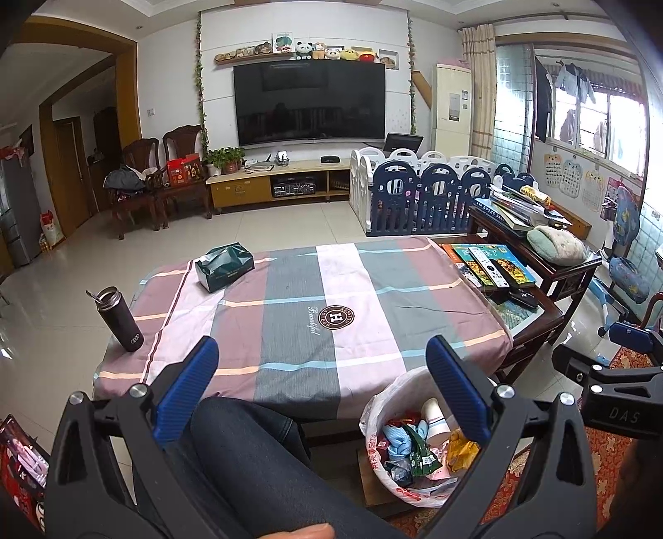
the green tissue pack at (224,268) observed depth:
67.4 cm.
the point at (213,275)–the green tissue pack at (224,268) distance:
4.0 cm.
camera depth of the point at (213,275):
64.9 cm.
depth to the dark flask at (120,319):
42.8 cm.
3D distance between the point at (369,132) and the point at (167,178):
234.9 cm.
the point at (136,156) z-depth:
224.4 cm.
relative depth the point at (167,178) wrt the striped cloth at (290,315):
174.1 cm.
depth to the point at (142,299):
63.5 cm.
